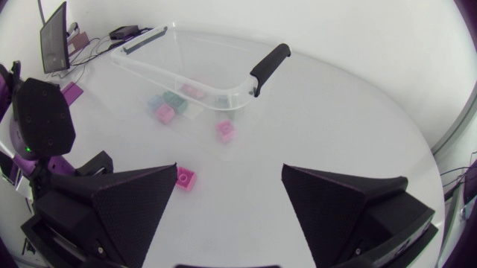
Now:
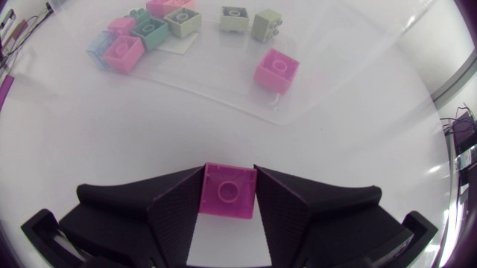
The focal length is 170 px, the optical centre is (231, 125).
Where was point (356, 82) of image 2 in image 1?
[298, 143]
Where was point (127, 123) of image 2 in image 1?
[160, 146]
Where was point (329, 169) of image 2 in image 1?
[243, 188]
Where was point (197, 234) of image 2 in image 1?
[172, 194]
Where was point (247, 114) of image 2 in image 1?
[210, 153]
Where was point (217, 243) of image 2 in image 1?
[177, 200]
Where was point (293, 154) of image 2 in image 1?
[224, 175]
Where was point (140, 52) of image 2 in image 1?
[172, 115]
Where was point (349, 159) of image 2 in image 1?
[260, 187]
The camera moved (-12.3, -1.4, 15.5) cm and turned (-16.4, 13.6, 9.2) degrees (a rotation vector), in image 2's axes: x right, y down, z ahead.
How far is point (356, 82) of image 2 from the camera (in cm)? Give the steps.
Match in image 1: (298, 143)
Lens distortion: too large to triangulate
Depth by eye ≈ 18.4 cm
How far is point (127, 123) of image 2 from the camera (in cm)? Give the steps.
Match in image 1: (160, 146)
Lens distortion: too large to triangulate
Depth by eye ≈ 12.4 cm
